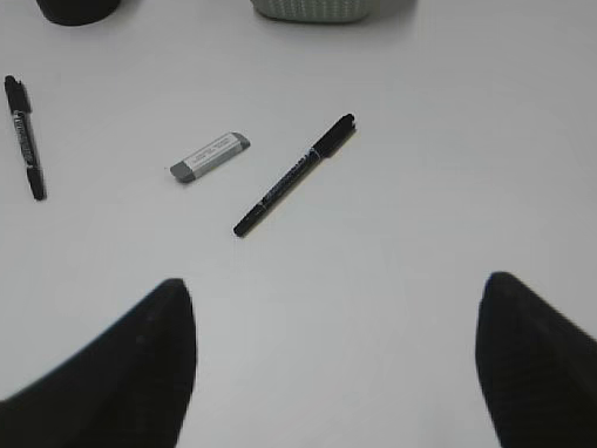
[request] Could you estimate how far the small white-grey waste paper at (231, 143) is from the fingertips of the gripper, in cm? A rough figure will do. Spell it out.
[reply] Thirty-five centimetres.
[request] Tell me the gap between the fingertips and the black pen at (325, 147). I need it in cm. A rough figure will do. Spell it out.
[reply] Thirty-four centimetres.
